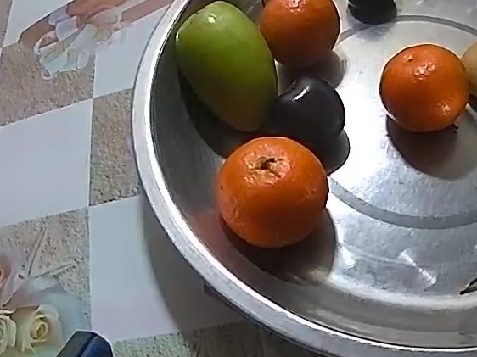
If claim one is that the green mango-shaped fruit seen at <227, 67> is narrower than the steel bowl seen at <368, 289> and claim two is that the green mango-shaped fruit seen at <227, 67> is wider than the steel bowl seen at <368, 289>, which is mistaken, claim one or claim two? Claim two
Would the claim that the green mango-shaped fruit seen at <227, 67> is larger than the steel bowl seen at <368, 289> be incorrect for the real objects? Yes
